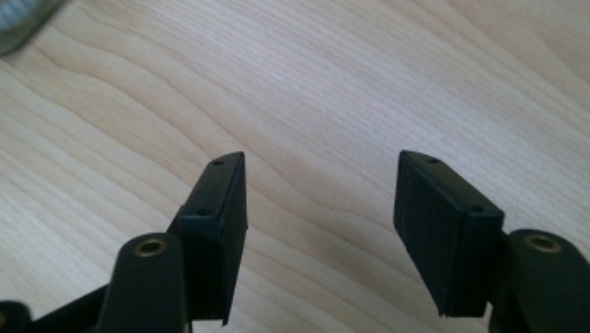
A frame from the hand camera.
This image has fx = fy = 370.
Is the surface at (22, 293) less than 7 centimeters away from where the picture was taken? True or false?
False.
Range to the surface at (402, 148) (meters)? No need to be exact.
0.15 meters.
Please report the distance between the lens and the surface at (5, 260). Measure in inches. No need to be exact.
6 inches.
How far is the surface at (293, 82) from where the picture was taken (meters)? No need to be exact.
0.16 meters.
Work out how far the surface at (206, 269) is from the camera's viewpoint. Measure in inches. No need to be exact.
3 inches.
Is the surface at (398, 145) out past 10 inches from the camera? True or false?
False.
